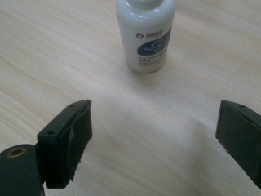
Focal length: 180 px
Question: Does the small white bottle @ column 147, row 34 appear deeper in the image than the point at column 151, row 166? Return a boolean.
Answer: false

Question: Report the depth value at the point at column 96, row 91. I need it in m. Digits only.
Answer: 0.133

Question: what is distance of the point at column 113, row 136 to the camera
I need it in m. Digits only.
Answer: 0.122

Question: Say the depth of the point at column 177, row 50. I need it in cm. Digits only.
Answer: 13.7

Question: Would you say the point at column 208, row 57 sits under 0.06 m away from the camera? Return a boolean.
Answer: false

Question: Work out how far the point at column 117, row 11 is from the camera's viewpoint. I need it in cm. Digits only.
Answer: 8.9

